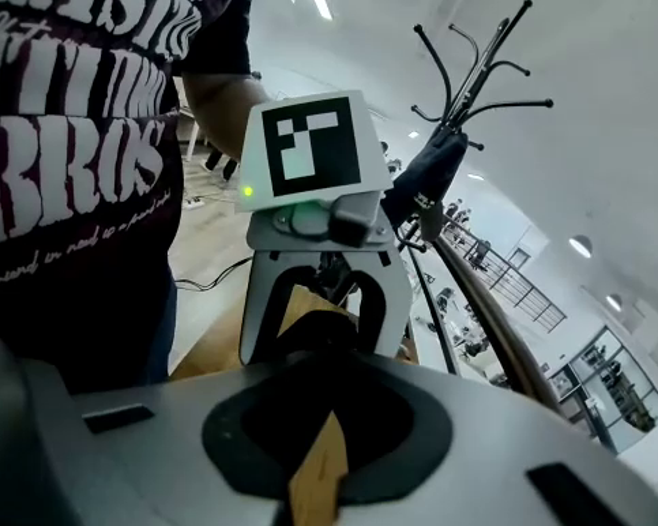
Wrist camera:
Tell me the distance between the camera and pixel (448, 123). Give it in cm. Leave out the unit. Answer: 40.3
Estimate depth: pixel (391, 255). Give it in cm. Leave out the unit. Answer: 13.7
Identify the one closer to the camera: pixel (482, 314) or pixel (205, 192). Answer: pixel (482, 314)
From the camera, how far is pixel (211, 273)? Give it in cm. Leave out the unit. Answer: 147.0
Is pixel (343, 150) more remote from the camera than pixel (421, 196)? Answer: No.
Pixel (205, 192) from pixel (482, 314), distance? Give it in cm. Leave out the unit. Answer: 291.2
